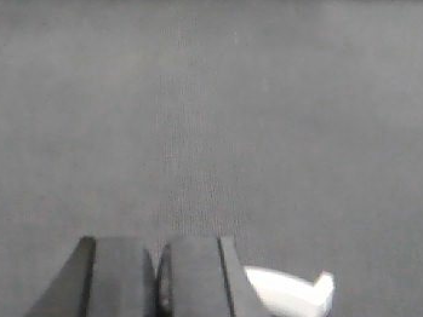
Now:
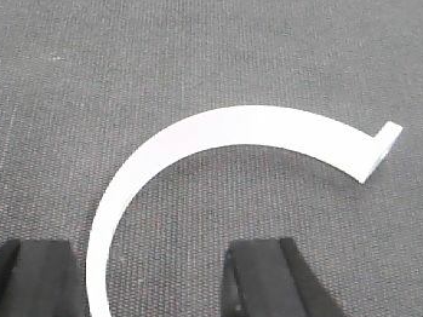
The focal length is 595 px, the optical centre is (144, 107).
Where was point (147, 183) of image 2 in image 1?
out of view
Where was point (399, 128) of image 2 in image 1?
[331, 282]
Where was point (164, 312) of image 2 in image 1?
out of view
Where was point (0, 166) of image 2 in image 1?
out of view
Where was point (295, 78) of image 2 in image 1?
[258, 252]
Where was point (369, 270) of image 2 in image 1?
out of view
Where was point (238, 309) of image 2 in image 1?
on the gripper
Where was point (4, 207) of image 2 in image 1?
out of view
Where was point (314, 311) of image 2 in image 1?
on the gripper
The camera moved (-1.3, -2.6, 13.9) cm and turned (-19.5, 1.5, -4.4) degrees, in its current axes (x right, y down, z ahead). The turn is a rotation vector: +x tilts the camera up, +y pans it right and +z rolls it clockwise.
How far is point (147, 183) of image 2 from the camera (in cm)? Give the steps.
Same point in image 1: out of view, so can't triangulate
Depth by eye ≈ 29.3 cm
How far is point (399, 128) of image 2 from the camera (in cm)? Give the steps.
Same point in image 1: (331, 282)
Lens distortion: small
Corrected for the turn = (331, 282) rotated by (19.5, -1.5, 4.4) degrees = (301, 87)
Parallax in x = 301 - 399 = -98 px
Pixels from centre = 301 - 144 = 157 px
Depth = (focal length · move right - pixels from centre · move ahead) / parallax = (595 · (-1.3) - 157 · 13.9) / (-98) = (-773.5 - 2182.3) / (-98) = -2955.8 / (-98) = 30.2 cm
